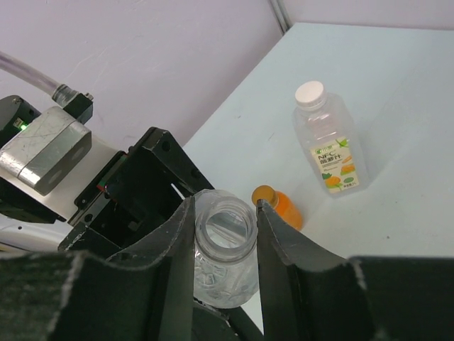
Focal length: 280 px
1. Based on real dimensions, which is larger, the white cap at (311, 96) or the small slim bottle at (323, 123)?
small slim bottle
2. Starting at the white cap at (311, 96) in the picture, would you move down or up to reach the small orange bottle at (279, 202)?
down
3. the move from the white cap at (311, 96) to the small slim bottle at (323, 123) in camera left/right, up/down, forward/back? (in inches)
right: 0.9, then down: 1.3, then forward: 0.7
